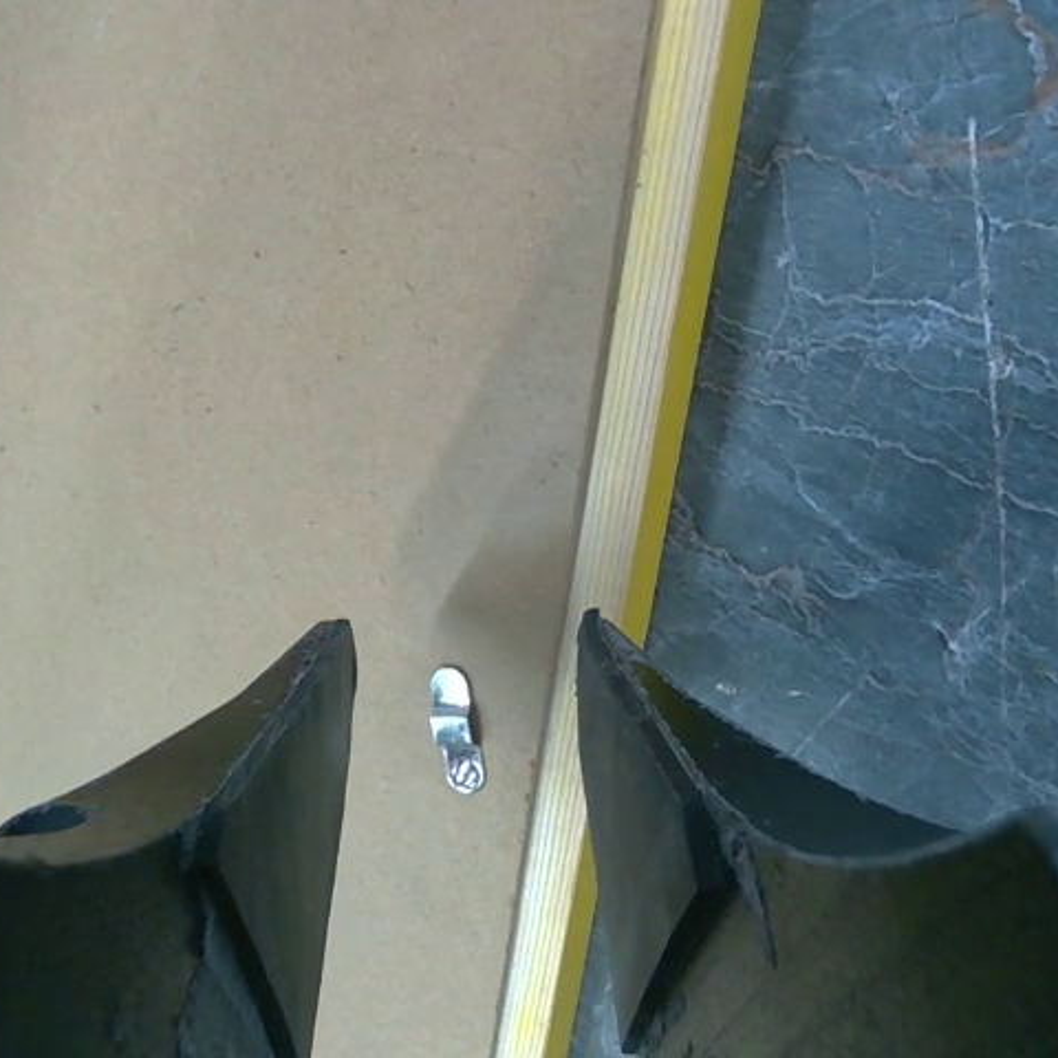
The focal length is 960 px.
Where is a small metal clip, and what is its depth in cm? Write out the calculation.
Location: (448, 721)
Endpoints: (443, 666), (467, 794)
Span in the image = √((467 - 443)² + (794 - 666)²) = 130 px
Physical span ≈ 2.6 cm
Distance = focal length · physical span / span in the image = 960 · 2.6 / 130 = 19.2 cm
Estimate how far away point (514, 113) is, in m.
0.159
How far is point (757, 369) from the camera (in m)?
0.157
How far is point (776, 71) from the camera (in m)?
0.147
